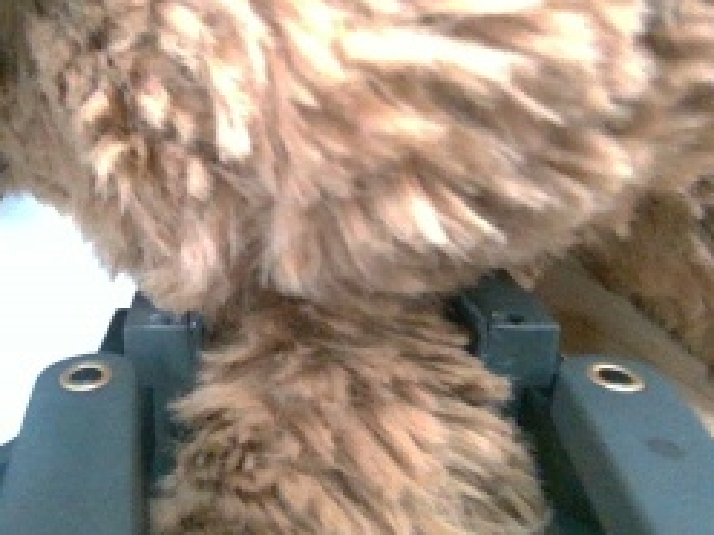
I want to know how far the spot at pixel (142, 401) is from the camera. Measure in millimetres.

71 mm.

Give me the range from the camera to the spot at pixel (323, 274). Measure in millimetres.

70 mm.

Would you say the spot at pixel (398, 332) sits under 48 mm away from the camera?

No.

